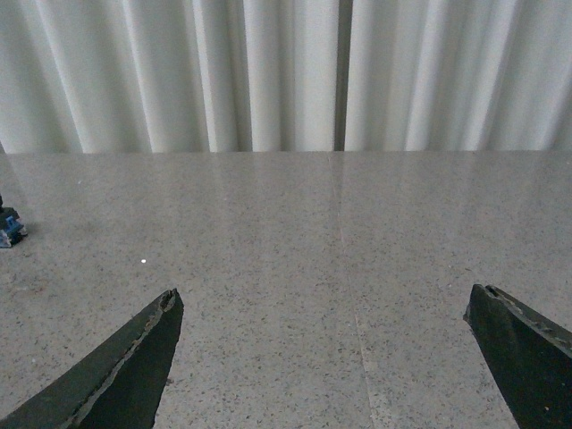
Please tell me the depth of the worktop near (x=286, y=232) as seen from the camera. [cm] 42.7 cm
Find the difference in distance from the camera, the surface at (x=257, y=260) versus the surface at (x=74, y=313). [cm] 6.3 cm
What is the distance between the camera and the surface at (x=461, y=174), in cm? 56.6 cm
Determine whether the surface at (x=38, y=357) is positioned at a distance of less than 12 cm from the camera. Nope
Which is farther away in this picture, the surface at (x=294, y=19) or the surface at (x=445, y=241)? The surface at (x=294, y=19)
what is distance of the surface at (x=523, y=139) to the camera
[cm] 67.3 cm
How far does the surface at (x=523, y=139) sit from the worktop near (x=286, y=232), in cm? 54.1 cm
